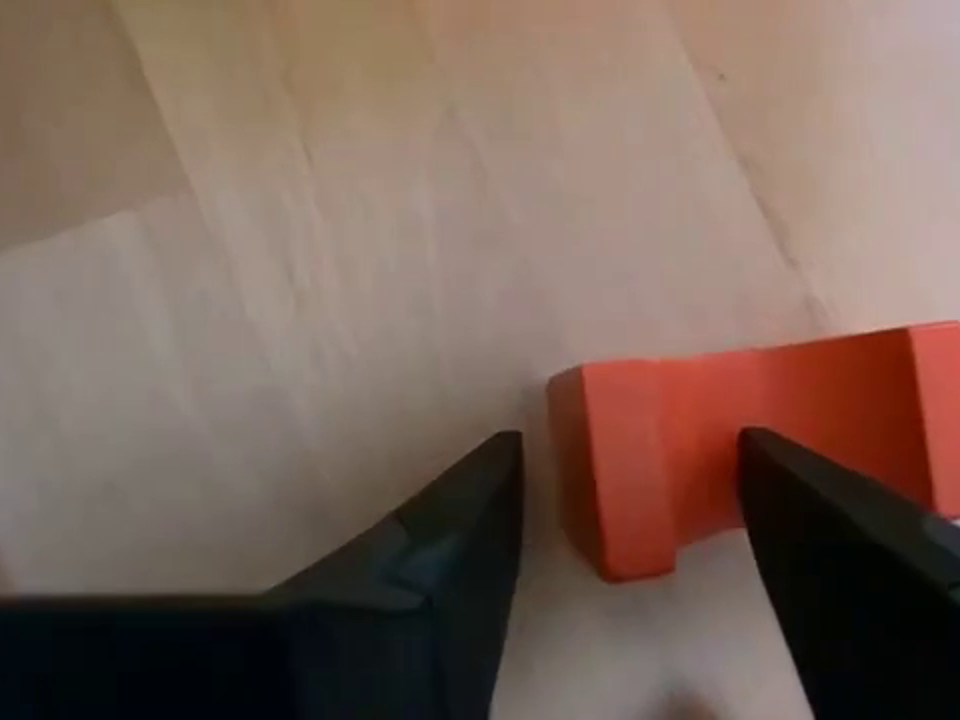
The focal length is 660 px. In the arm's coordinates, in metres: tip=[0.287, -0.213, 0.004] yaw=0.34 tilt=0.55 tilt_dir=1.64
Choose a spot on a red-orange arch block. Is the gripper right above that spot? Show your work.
Red-orange arch block: pixel (803, 433)
Going straight down, the gripper lands at: (627, 471)
Error right in the picture ≈ 0.028 m
Error up in the picture ≈ 0.006 m
Picture right, in the arm's axes = (cos(yaw), sin(yaw)) = (cos(0.34), sin(0.34)) = (0.943, 0.333)
Picture up, in the arm's axes = (-sin(yaw), cos(yaw)) = (-0.333, 0.943)
Move = error right × picture right + error up × picture up = 0.028 × (0.943, 0.333) + 0.006 × (-0.333, 0.943) = (0.024, 0.015) m
Goal = tip + move = (0.287, -0.213) + (0.024, 0.015) = (0.311, -0.198) m
Distance to move = √(0.024² + 0.015²) = 0.028 m
Lined up (within 0.02 m)? 0.028 ≥ 0.02, so no
